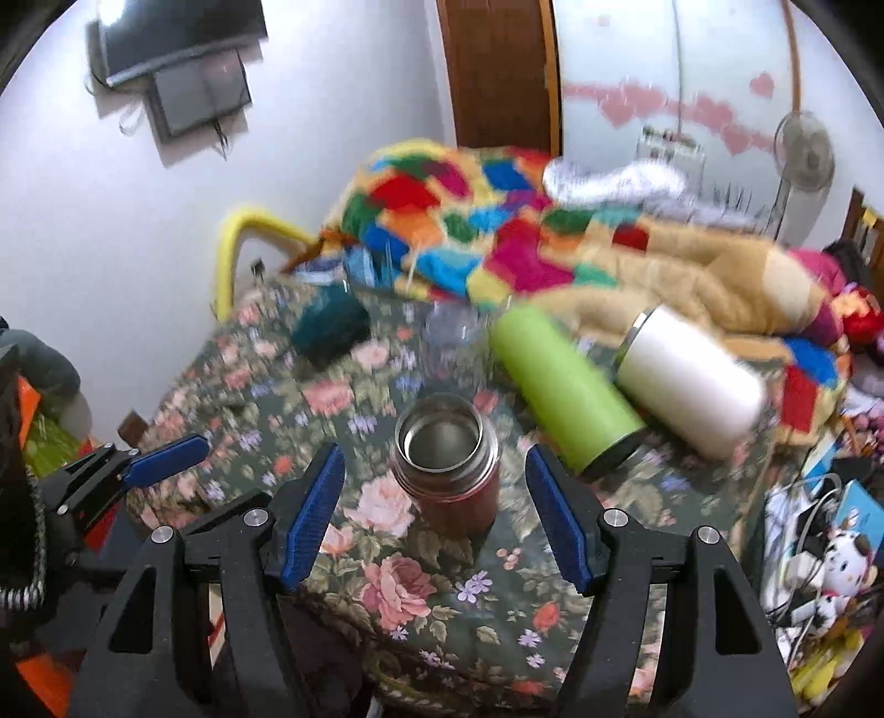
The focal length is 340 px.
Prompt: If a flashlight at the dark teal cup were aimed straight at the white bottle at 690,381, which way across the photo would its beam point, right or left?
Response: right

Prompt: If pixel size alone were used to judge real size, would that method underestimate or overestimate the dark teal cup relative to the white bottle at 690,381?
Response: underestimate

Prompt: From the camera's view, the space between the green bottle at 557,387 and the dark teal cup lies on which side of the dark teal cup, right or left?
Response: right

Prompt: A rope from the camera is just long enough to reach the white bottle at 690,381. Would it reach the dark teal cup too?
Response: no

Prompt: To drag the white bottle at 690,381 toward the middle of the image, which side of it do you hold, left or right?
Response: left

